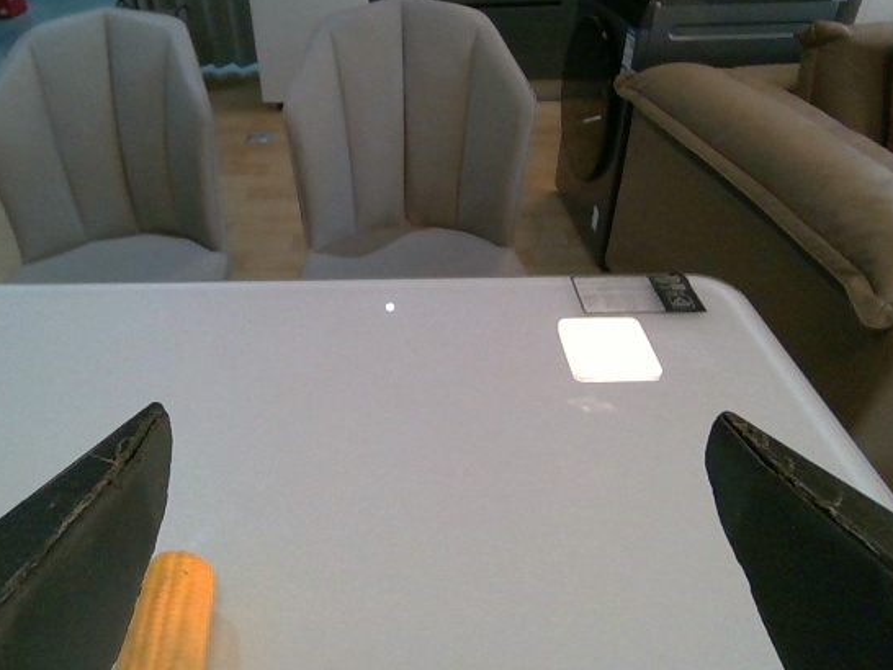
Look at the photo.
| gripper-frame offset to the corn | left by 13.2 centimetres / down by 28.7 centimetres / forward by 14.1 centimetres |
